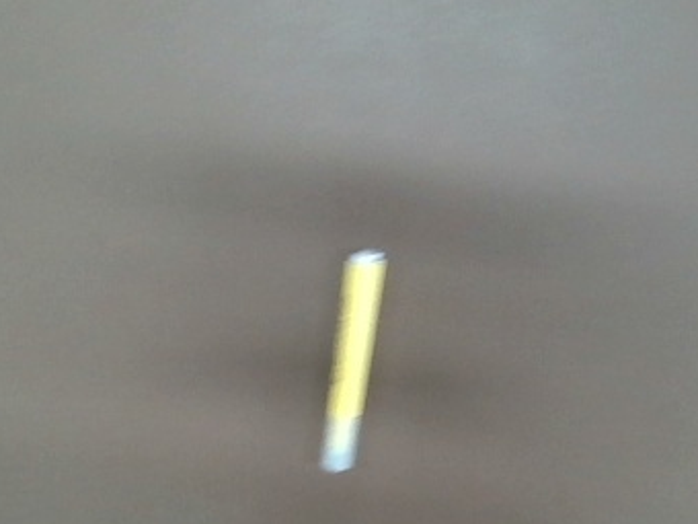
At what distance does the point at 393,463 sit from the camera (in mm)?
476

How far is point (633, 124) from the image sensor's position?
0.429 m

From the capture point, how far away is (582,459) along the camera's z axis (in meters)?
0.468

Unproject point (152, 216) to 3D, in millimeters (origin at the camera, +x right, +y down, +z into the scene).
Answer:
(-111, -25, 455)

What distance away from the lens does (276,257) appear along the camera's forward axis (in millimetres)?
456

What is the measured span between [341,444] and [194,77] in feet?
0.738

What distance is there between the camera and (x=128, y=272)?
0.463 metres

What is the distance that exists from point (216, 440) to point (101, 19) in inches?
9.69

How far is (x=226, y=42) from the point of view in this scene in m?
0.435

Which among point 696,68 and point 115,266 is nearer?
point 696,68

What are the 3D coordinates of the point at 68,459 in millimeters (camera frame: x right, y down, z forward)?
(-176, 124, 489)

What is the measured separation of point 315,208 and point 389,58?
89 mm

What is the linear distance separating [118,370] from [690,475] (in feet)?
1.154

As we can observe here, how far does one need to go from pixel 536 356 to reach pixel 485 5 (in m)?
0.193

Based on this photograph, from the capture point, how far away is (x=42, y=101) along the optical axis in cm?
44.7

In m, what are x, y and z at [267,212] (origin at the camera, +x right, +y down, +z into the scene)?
(-0.045, -0.027, 0.451)

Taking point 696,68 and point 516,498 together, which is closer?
point 696,68

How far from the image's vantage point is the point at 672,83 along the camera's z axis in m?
0.424

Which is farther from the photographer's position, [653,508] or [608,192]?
[653,508]

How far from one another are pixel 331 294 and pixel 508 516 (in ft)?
0.581

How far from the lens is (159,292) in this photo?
0.464 m
